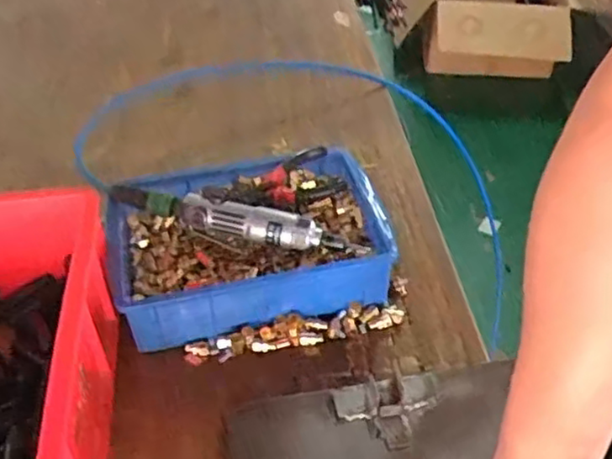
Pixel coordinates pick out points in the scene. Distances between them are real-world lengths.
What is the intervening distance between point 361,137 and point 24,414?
62.2cm

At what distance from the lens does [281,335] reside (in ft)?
2.304

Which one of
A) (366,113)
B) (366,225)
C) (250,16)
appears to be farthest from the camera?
(250,16)

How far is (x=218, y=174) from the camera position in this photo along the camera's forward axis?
31.11 inches

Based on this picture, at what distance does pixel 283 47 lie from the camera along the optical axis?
122.2 cm

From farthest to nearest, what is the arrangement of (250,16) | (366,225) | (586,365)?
(250,16) > (366,225) > (586,365)

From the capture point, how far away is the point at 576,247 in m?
0.391

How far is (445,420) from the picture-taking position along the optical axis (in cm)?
61.4

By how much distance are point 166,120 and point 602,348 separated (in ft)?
2.320

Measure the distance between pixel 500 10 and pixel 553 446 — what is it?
2.132m

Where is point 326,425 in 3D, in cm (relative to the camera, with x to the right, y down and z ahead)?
(1.9, 18.1, 61.9)

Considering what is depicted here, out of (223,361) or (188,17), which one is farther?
(188,17)

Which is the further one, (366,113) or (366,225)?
(366,113)

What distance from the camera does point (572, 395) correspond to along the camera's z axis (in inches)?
14.80

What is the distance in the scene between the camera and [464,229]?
1888 millimetres

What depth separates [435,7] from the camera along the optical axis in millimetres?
2265

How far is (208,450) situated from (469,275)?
1.403 metres

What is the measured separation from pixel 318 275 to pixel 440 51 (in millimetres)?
1699

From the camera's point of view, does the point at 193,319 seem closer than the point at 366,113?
Yes

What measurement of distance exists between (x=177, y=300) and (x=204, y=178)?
18.6 cm

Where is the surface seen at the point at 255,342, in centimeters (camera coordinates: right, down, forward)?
(-5.2, 11.7, 69.5)

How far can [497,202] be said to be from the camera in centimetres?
185.6

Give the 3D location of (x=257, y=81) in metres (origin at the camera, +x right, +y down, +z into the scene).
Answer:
(-0.070, -0.215, 0.974)
